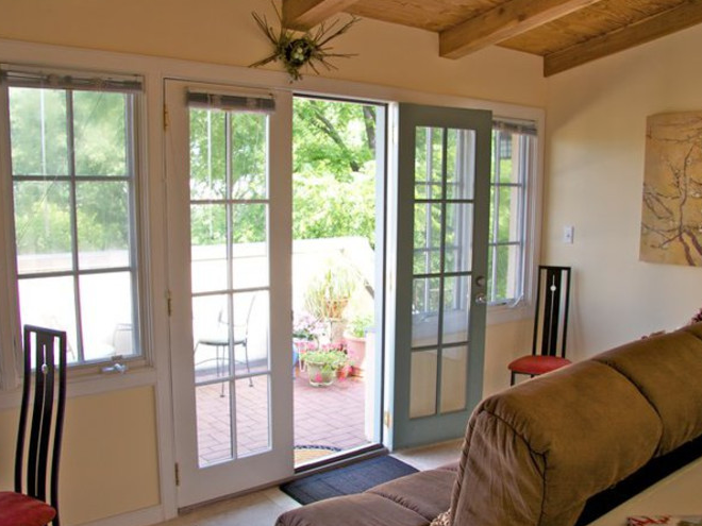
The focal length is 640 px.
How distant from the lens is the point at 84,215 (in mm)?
2720

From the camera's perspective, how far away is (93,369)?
9.10ft

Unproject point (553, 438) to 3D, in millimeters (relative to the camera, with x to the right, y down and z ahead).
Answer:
(439, 381, 1383)

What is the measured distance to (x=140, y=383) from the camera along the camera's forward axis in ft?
9.49

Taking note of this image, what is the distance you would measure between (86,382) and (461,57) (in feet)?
9.04

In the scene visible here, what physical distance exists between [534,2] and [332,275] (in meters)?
3.13

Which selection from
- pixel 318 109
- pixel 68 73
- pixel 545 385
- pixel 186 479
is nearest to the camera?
pixel 545 385

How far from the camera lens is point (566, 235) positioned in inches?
172

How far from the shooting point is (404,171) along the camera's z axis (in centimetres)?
363

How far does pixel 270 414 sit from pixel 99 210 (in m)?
1.34

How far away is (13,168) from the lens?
254 centimetres

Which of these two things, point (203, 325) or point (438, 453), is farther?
point (438, 453)

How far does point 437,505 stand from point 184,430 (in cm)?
138

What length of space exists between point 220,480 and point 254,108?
184cm

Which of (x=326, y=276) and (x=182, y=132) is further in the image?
(x=326, y=276)

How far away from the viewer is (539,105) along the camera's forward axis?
14.4ft

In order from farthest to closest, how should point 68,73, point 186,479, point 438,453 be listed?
1. point 438,453
2. point 186,479
3. point 68,73

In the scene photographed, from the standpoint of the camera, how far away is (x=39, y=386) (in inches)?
94.1

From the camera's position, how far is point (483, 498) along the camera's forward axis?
4.73ft

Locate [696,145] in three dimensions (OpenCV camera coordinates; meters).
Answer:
(1.96, -0.67, 3.63)

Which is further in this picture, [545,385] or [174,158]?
[174,158]

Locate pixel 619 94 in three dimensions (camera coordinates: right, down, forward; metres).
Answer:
(1.69, -1.06, 4.02)

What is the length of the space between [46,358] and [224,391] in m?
1.03
